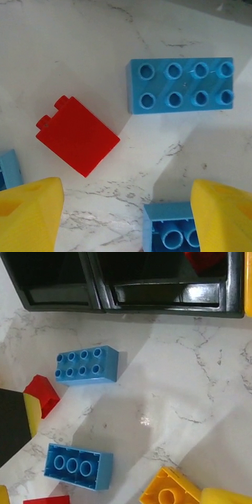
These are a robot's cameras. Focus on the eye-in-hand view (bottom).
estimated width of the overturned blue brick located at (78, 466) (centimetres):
3.2
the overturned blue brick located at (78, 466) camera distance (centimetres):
25.7
